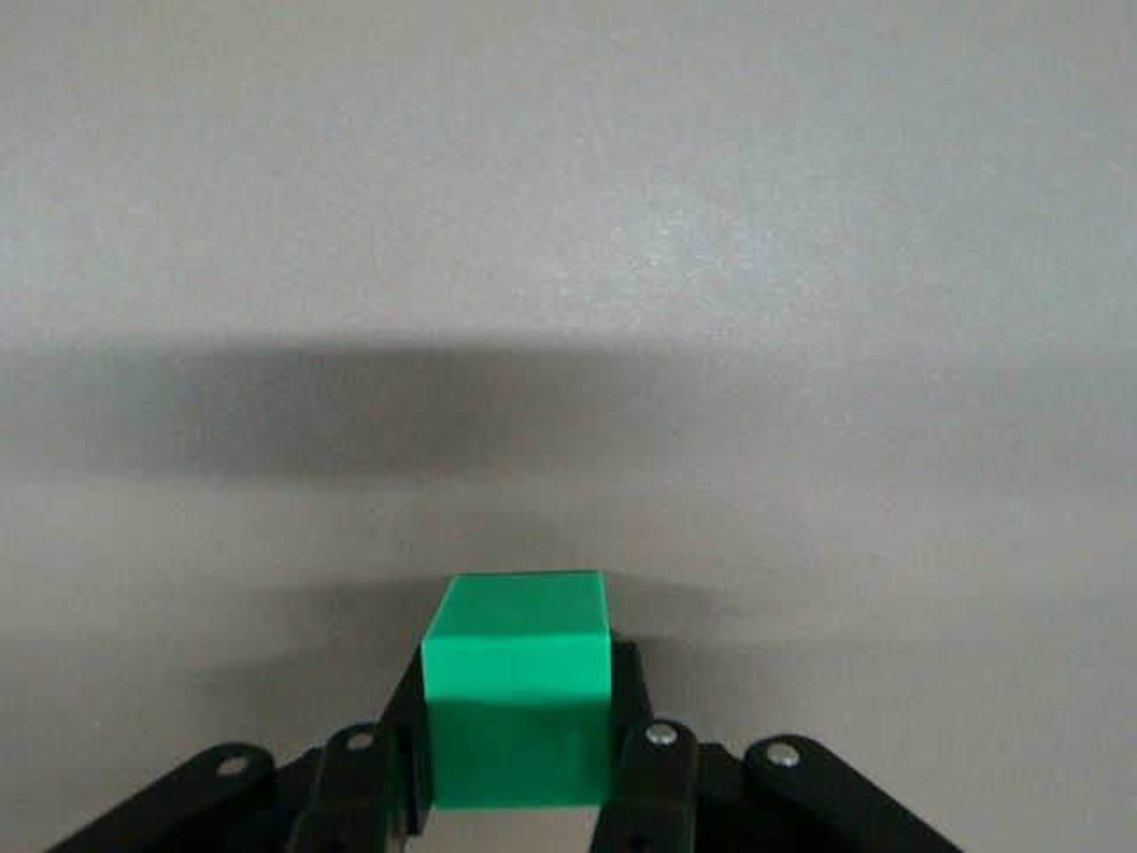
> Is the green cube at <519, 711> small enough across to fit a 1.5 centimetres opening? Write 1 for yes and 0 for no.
0
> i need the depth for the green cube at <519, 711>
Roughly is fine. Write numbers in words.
twelve centimetres
